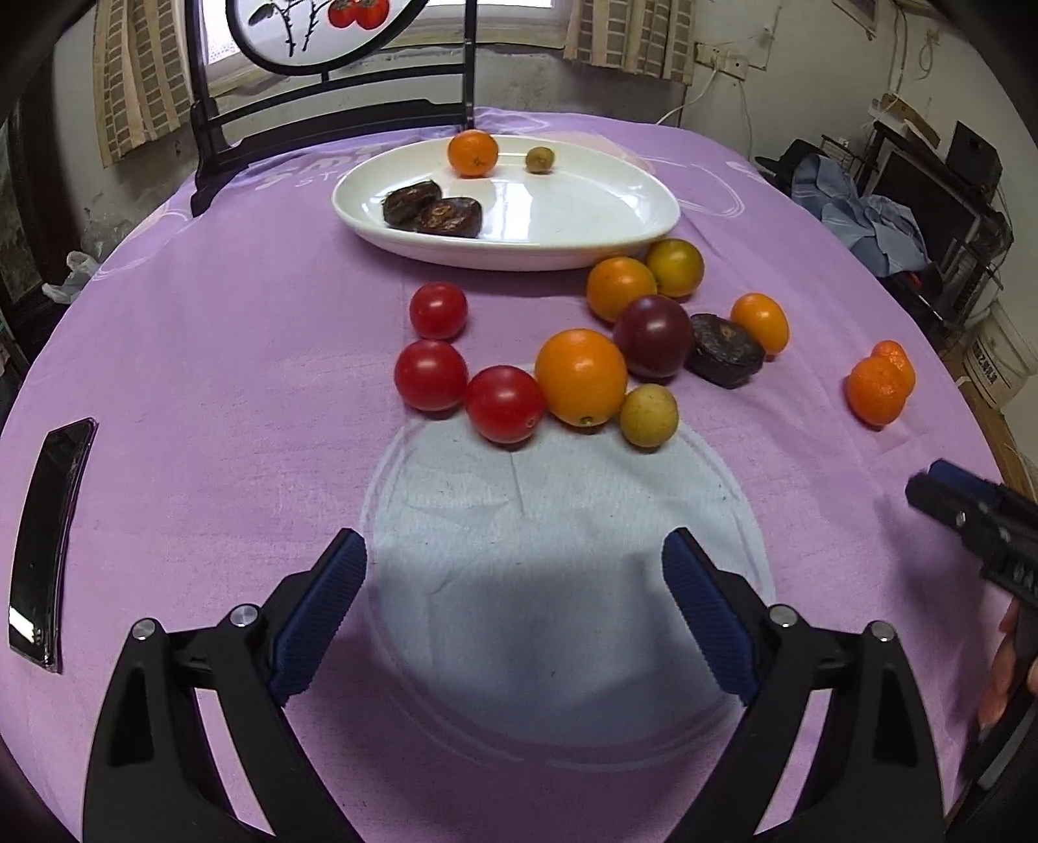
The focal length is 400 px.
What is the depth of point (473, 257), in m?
0.189
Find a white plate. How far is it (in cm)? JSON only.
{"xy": [596, 206], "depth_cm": 28.2}
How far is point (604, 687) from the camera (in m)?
0.106
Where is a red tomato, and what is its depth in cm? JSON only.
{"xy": [506, 405], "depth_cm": 14.2}
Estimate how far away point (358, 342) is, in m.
0.186
